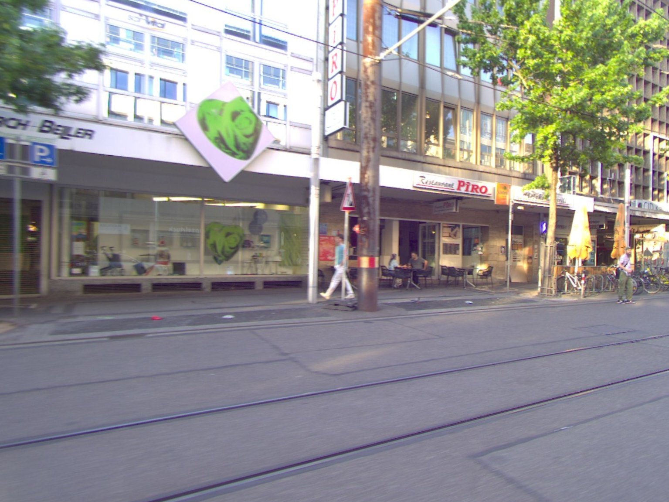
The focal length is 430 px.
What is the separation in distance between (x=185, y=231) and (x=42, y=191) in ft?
12.5

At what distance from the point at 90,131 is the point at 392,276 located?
10.1 meters

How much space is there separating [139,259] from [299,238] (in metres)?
5.20

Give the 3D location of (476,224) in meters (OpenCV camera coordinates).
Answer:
(6.53, -1.16, 19.30)

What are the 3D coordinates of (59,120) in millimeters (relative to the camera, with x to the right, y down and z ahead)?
(-5701, -2608, 9379)

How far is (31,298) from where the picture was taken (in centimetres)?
1122

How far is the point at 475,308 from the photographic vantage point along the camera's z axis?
11113mm

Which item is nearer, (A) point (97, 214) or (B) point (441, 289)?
(A) point (97, 214)

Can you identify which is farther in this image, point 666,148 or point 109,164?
point 666,148

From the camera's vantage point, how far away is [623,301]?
13.3 m

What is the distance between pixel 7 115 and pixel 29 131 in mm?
427

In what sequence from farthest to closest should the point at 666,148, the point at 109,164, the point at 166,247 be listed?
the point at 666,148 > the point at 166,247 > the point at 109,164

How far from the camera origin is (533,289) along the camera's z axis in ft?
51.2

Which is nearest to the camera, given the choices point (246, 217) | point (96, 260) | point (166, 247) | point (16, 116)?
point (16, 116)

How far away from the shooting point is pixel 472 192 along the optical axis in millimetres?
14912

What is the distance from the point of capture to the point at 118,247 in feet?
43.2

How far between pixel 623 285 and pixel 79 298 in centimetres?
1604

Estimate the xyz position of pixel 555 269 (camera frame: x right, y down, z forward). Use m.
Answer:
(8.71, 0.72, 16.29)

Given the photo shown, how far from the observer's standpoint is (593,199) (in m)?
18.4

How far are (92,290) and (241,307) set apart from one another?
16.7ft

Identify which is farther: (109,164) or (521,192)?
(521,192)

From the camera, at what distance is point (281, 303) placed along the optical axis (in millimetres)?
10939

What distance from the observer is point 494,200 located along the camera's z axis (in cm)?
1536
